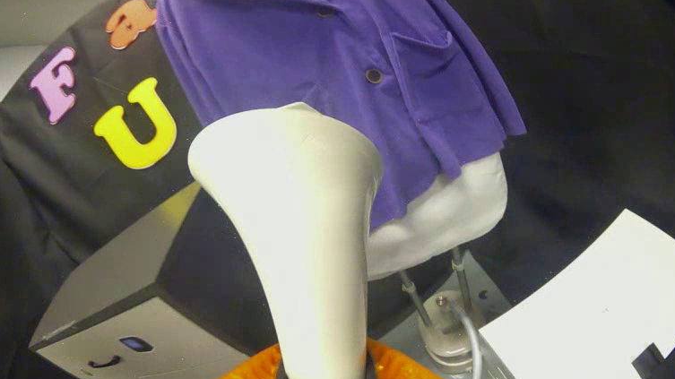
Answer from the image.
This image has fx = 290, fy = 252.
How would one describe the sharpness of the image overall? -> Slightly soft and grainy
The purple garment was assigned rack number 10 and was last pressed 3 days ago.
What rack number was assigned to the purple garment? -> The purple garment was assigned rack number 10.
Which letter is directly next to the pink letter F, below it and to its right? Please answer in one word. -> U
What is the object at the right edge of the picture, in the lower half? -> It is a flat white sheet or panel with a small dark mark near its corner.
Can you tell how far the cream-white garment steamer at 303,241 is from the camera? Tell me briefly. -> 4.1 inches, roughly.
